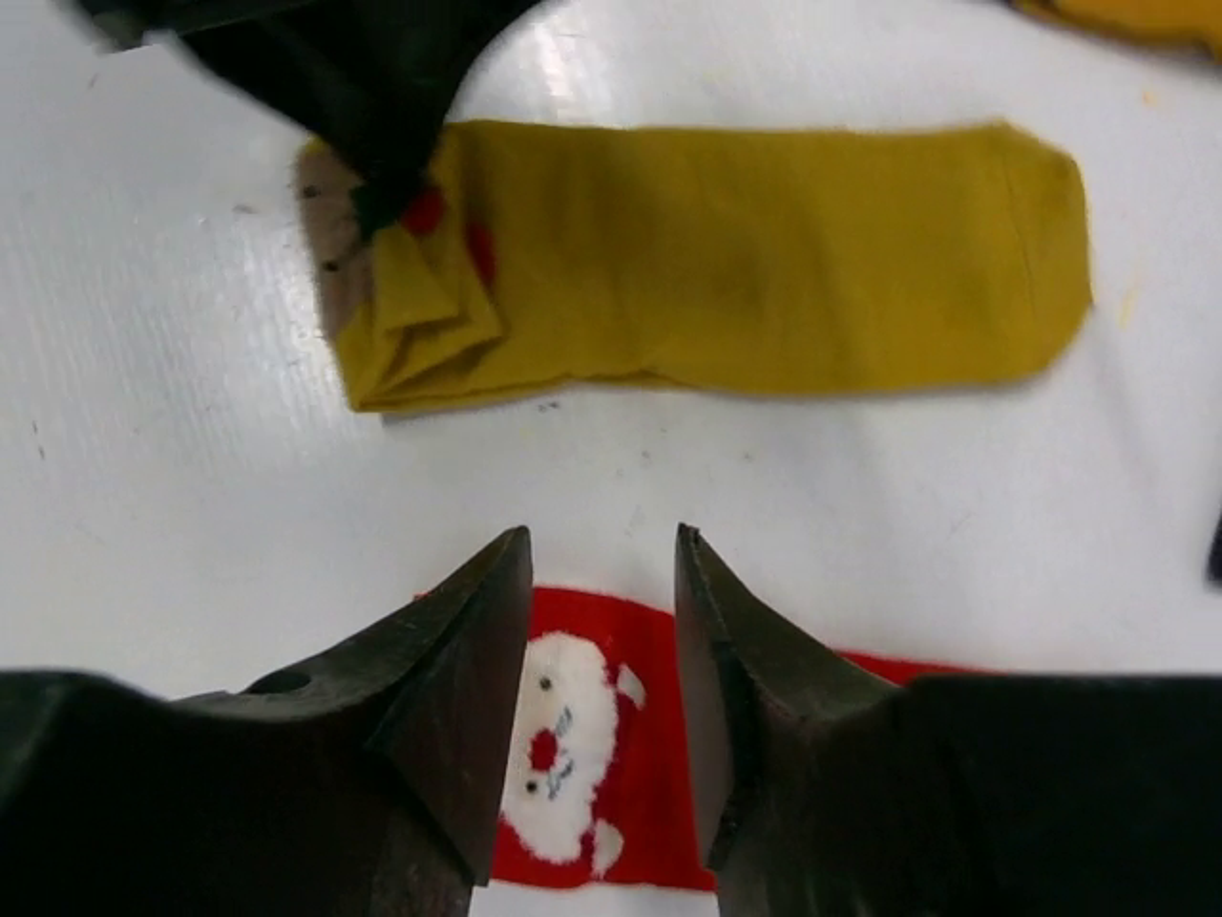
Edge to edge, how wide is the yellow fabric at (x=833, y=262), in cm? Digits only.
7.8

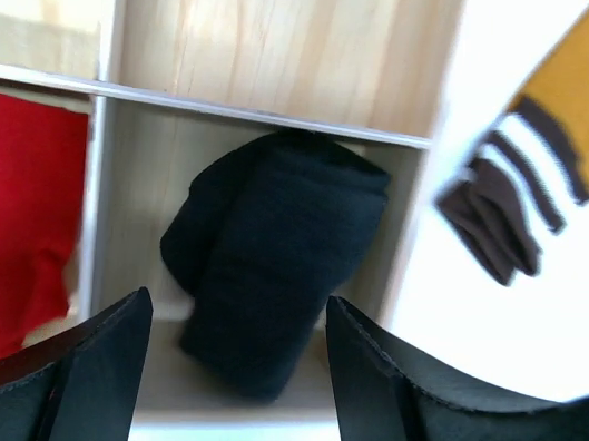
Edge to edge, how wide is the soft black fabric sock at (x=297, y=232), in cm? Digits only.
4.7

